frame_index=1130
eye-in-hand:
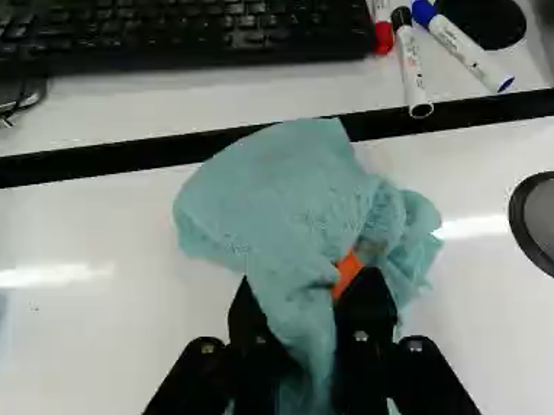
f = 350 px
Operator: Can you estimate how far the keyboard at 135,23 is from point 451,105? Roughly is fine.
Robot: 28 centimetres.
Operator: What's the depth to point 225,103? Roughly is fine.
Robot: 30 centimetres.
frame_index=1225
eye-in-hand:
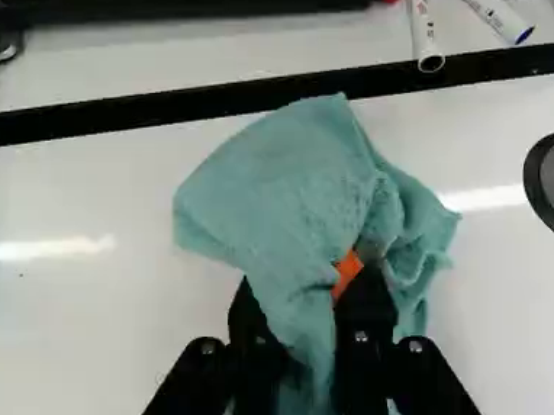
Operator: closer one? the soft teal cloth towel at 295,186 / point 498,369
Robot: The soft teal cloth towel at 295,186.
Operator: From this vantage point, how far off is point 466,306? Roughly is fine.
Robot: 20 centimetres.
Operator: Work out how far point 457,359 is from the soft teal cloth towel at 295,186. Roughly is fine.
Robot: 15 centimetres.
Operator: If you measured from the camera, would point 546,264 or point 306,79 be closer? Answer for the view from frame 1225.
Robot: Point 546,264.
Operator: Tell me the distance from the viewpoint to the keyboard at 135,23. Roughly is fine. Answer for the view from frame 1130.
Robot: 30 centimetres.
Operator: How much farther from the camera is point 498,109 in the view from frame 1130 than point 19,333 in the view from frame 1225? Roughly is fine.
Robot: 6 centimetres.
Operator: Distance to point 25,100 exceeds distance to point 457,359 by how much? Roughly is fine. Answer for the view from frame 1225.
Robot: 8 centimetres.
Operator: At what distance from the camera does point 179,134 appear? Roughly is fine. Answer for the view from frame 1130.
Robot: 29 centimetres.
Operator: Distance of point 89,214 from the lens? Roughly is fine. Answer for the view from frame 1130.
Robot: 27 centimetres.
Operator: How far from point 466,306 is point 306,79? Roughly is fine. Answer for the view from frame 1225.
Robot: 19 centimetres.
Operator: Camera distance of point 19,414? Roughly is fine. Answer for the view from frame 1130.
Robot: 22 centimetres.
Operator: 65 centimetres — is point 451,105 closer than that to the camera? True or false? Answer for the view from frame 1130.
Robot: True.
